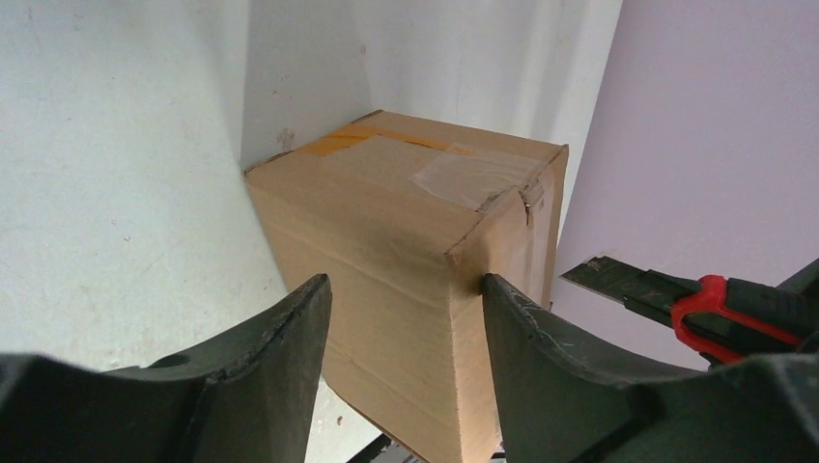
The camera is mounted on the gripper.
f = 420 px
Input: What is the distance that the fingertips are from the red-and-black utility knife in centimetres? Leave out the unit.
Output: 10.3
